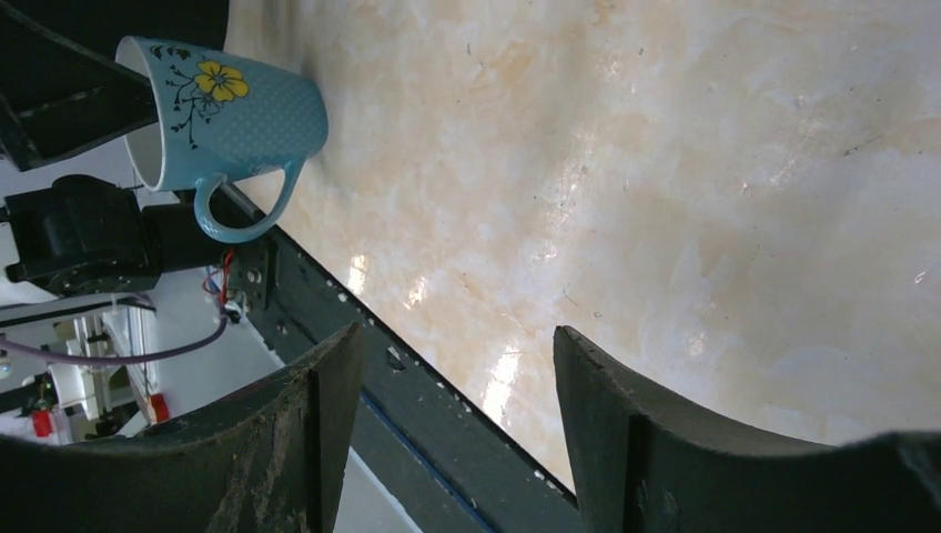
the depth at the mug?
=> Somewhere near 27.2 cm.
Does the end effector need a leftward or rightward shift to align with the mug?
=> Left for the mug.
